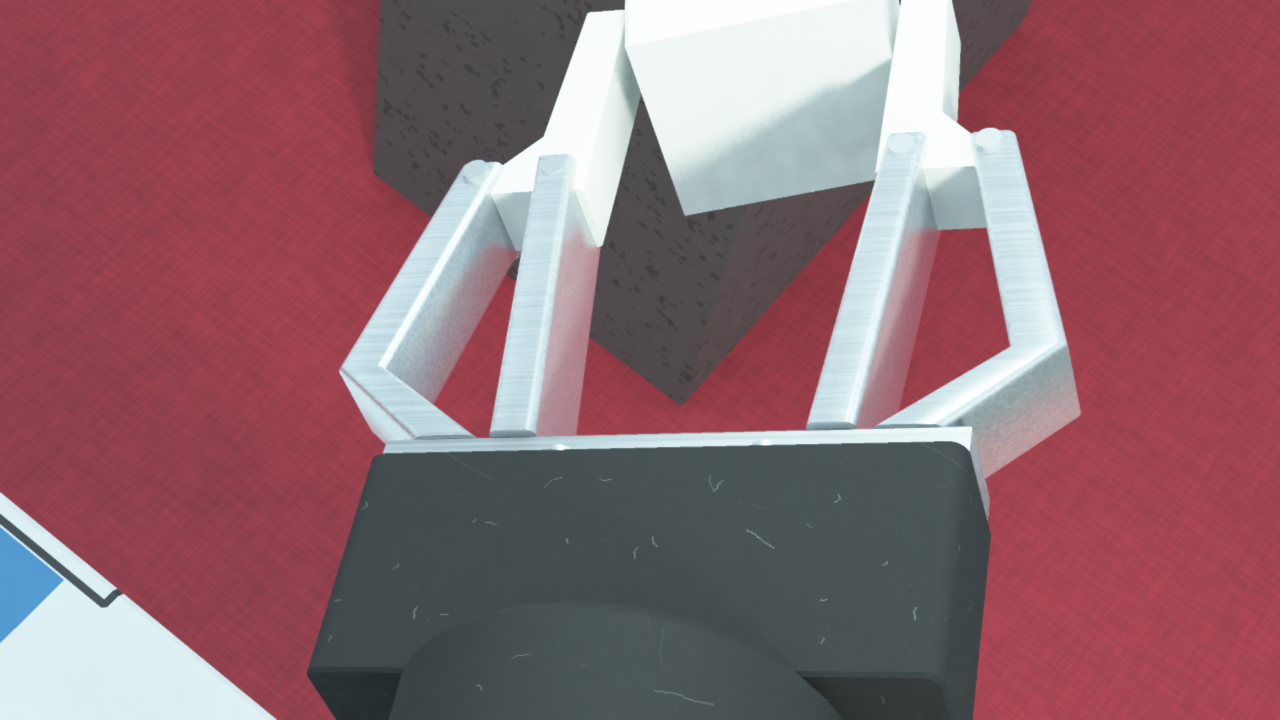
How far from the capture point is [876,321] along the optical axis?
0.38m

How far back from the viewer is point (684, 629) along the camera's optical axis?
1.058 ft

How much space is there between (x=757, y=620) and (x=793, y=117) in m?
0.12

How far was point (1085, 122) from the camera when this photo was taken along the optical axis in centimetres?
178.6

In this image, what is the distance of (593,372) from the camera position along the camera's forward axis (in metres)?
1.64

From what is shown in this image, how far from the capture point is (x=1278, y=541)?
164.5cm

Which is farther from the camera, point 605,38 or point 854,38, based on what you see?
point 605,38

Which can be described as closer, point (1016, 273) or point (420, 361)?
point (1016, 273)

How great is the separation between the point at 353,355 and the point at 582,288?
0.142 ft

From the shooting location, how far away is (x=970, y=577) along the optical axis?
351 millimetres

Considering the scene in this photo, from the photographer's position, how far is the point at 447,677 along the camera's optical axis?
0.33 metres

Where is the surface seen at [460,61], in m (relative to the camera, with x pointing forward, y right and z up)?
(1.486, -0.113, 0.189)

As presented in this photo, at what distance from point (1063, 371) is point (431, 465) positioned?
102 millimetres

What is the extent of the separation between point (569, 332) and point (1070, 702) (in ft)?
4.02

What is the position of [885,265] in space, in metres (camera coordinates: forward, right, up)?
(0.384, 0.040, 0.015)

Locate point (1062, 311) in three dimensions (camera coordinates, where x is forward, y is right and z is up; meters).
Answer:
(1.708, 0.307, 0.035)

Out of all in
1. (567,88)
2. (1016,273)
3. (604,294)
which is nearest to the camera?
(1016,273)

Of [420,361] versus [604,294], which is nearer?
[420,361]

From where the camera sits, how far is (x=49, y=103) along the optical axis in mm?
1682

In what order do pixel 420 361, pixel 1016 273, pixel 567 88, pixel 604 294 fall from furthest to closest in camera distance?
1. pixel 604 294
2. pixel 567 88
3. pixel 420 361
4. pixel 1016 273

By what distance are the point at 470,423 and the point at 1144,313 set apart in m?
0.50

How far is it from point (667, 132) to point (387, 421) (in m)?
0.08

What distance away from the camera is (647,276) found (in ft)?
5.01
